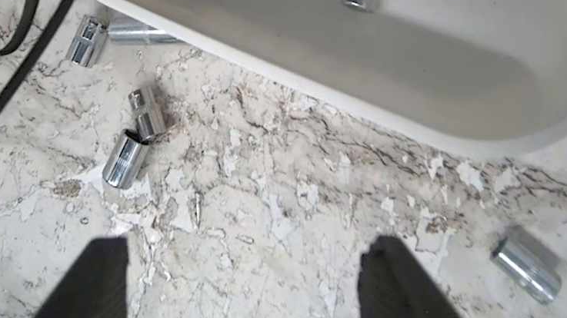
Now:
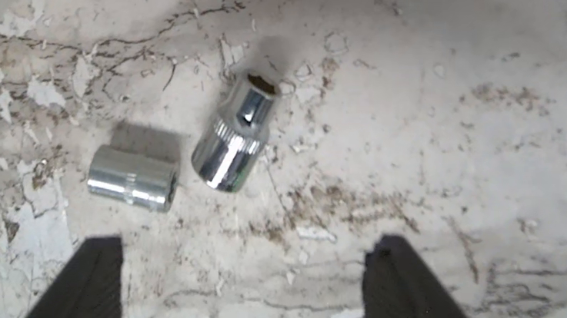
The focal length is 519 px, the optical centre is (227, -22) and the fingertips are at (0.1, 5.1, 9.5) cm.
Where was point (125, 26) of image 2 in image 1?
[554, 168]
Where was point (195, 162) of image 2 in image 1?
out of view
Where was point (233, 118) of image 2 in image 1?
out of view
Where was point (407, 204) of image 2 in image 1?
out of view
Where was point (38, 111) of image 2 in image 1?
[458, 184]
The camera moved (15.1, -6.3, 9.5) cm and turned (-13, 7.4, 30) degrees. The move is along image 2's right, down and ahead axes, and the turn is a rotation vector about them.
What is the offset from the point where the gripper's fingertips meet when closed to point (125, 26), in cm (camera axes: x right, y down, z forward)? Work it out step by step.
Match in image 1: (554, 168)
Lens distortion: small
Corrected for the turn = (554, 168) rotated by (13, -7.4, -30) degrees = (481, -113)
Disparity in x = 481 - 125 = 356 px
Pixels from centre = 481 - 227 = 254 px
Depth = (focal length * move right - pixels from centre * move ahead) / disparity = (519 * 15.1 - 254 * 9.5) / 356 = (7836.9 - 2413) / 356 = 5423.9 / 356 = 15.2 cm
Right of the camera = (x - centre x) * depth / focal length = (125 - 227) * 15.2 / 519 = -3.0 cm
Down from the camera = (y - centre y) * depth / focal length = (26 - (-22)) * 15.2 / 519 = 1.4 cm
Offset = (right, down, depth) - fingertips = (-3.0, 1.4, 15.2) - (0.1, 5.1, 9.5) = (-3.1, -3.7, 5.7) cm
Between the fingers? no
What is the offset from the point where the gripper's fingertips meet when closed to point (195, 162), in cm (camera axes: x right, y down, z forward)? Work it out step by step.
Match in image 1: out of view, so can't triangulate
Depth ~ 14.3 cm
Right of the camera ~ -0.9 cm
Down from the camera ~ 4.7 cm
Offset = (right, down, depth) - fingertips = (-0.9, 4.7, 14.3) - (0.1, 5.1, 9.5) = (-1.0, -0.4, 4.8) cm
Between the fingers? no
